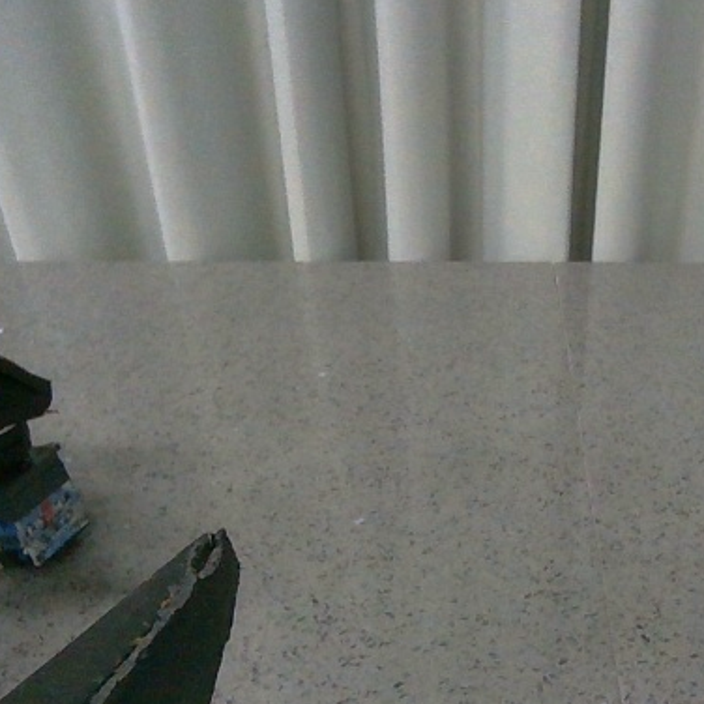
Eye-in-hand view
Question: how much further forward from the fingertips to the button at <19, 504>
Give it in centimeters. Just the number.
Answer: 15.1

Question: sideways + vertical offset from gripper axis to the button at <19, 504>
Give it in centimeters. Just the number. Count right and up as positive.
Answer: (-17.9, -11.7)

